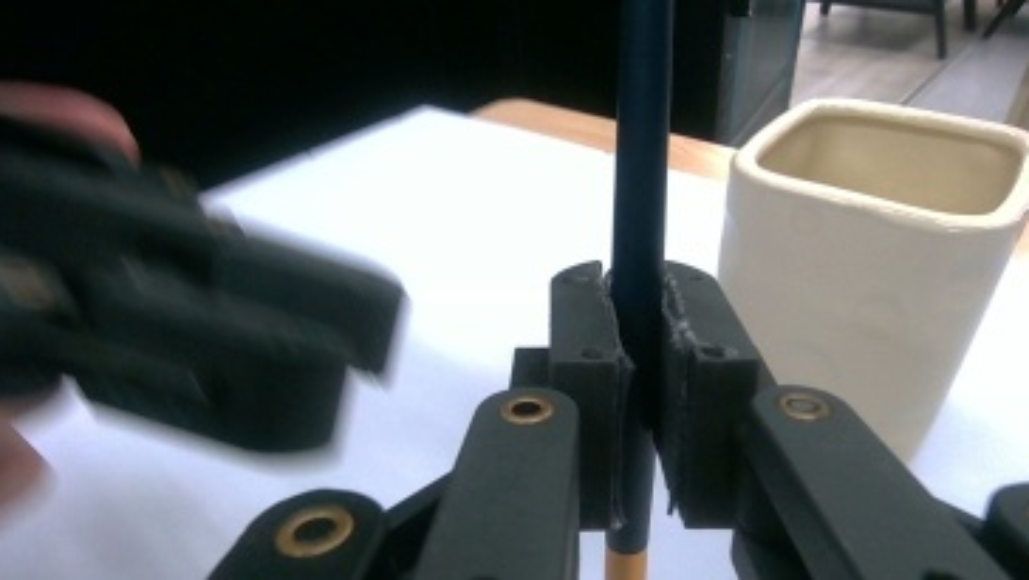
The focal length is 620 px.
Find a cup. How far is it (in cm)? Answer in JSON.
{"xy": [866, 298], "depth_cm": 17.8}
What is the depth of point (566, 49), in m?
1.38
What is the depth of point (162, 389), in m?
0.10
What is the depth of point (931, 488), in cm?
22.2
